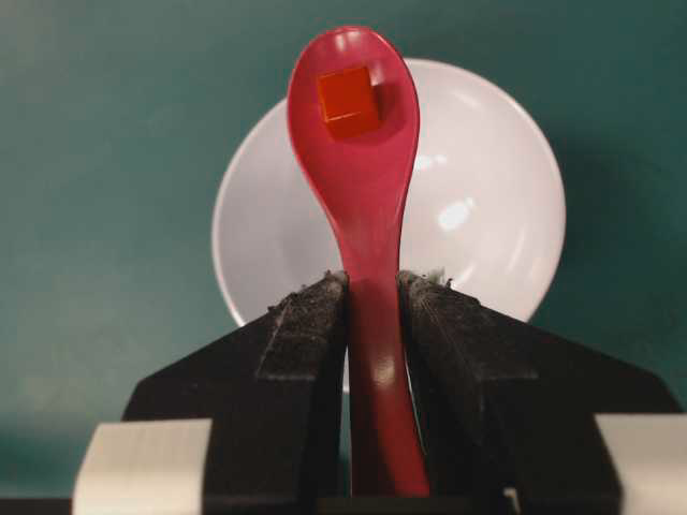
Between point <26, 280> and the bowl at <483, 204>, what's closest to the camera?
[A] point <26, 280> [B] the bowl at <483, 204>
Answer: B
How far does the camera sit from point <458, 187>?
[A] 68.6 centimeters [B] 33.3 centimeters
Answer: B
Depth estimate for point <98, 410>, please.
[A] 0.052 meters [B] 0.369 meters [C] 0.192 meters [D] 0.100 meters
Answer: B
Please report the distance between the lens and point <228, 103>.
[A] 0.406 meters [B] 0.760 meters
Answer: A
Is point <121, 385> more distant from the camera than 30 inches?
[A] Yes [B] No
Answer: B
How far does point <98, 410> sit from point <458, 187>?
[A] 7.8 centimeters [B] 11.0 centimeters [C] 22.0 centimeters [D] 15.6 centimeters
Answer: C
